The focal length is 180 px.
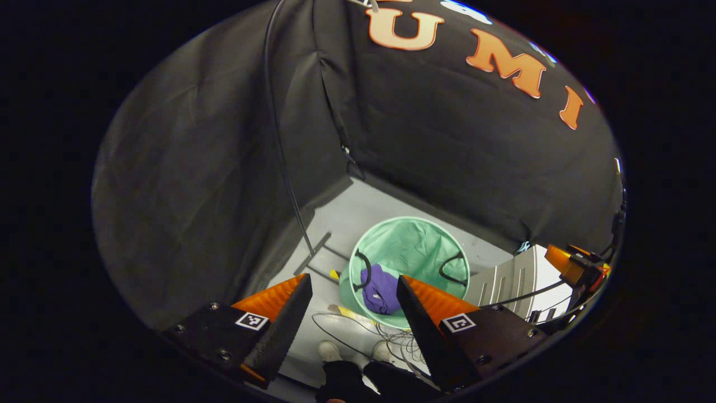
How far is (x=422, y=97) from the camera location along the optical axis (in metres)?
0.69

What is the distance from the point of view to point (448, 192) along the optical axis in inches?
41.24

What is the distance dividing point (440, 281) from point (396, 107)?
0.92m

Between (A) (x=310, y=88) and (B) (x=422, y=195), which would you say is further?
(B) (x=422, y=195)

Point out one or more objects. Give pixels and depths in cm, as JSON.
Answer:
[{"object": "green pop-up laundry hamper", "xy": [414, 246], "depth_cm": 66.4}, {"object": "bare grey floor", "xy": [358, 207], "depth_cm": 115.3}]

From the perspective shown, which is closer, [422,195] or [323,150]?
[323,150]

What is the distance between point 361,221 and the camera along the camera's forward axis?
108.8 cm

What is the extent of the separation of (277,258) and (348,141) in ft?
2.91

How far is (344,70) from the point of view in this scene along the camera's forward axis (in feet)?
2.13

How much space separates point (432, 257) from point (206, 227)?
31.13 inches

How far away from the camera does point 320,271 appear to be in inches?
33.61

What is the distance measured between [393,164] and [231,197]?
920 mm

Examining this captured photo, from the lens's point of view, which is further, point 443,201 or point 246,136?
point 443,201

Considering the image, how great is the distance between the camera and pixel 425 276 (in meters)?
0.60

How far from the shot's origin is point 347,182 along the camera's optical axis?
123.7 cm

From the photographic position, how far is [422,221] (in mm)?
566

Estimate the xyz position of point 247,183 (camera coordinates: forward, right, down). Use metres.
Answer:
(0.575, -0.412, -0.089)

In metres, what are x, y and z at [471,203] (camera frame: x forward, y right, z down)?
(1.010, 0.754, -0.006)
